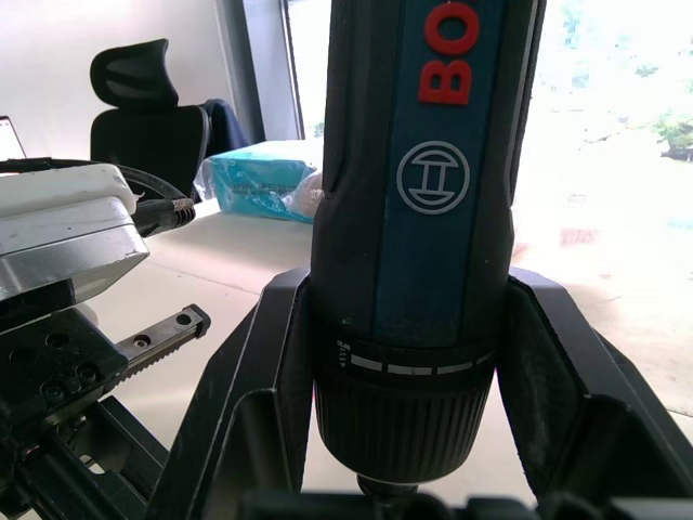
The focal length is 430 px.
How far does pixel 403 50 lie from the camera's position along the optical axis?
6.2cm

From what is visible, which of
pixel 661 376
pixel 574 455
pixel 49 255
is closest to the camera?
pixel 574 455

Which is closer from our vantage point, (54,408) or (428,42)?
(428,42)

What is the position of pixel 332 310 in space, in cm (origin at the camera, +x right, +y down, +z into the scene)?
(-0.2, 1.0, 7.6)

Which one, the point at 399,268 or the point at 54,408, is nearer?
the point at 399,268

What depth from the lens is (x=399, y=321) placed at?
0.237 feet

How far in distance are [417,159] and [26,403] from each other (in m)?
0.116

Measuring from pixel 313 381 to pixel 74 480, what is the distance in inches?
3.08

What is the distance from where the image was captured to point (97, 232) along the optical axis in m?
0.105

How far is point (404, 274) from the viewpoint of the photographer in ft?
0.230

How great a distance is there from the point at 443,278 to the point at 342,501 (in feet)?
0.122

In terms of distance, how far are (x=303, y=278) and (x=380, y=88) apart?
38mm

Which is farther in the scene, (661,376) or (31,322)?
(661,376)

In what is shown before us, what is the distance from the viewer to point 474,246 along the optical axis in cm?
6.9

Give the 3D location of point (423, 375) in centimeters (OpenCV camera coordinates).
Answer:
(1.4, 2.1, 7.5)

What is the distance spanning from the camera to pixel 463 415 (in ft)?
0.267

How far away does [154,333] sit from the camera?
148mm

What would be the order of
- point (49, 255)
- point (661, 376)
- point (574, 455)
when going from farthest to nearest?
1. point (661, 376)
2. point (49, 255)
3. point (574, 455)

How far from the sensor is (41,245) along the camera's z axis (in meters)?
0.097

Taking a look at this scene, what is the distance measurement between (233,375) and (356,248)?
0.091 feet

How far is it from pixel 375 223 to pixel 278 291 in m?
0.023

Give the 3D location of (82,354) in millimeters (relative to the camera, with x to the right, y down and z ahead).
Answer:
(-75, 28, 120)

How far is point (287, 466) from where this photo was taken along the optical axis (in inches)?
2.54
